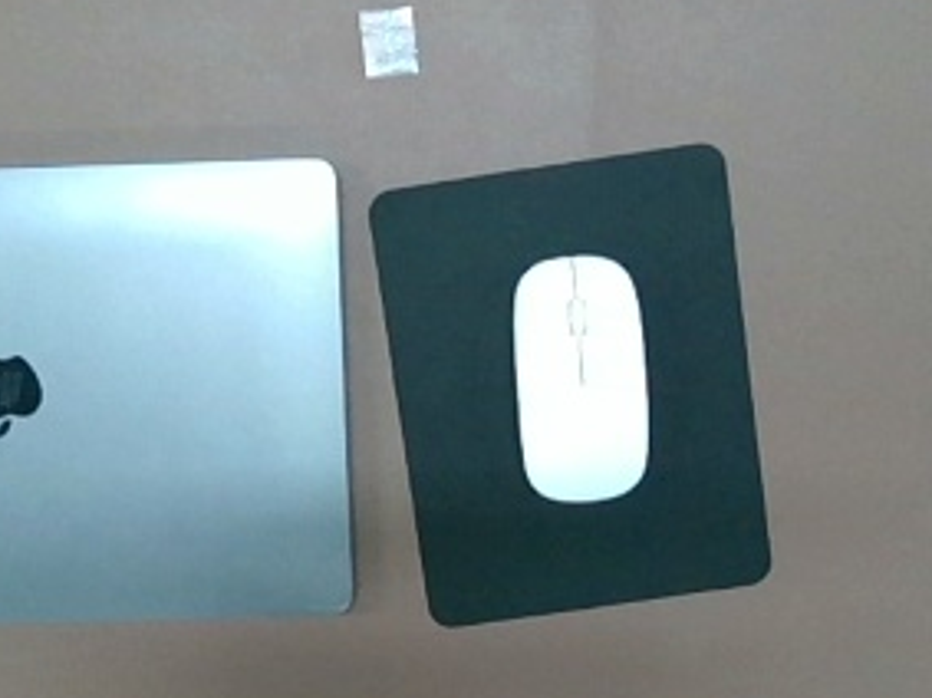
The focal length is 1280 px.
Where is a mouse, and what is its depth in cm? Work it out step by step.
Location: (577, 304)
Edge pixels: (574, 258), (588, 501)
Size in the image = sqrt((588 - 574)**2 + (501 - 258)**2) = 243 px
Actual size ~ 11.4 cm
Distance from the camera = focal length * actual size / size in the image = 1280 * 11.4 / 243 = 60.0 cm
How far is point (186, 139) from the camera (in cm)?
58.0
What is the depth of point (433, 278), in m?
0.59
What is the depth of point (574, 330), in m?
0.59
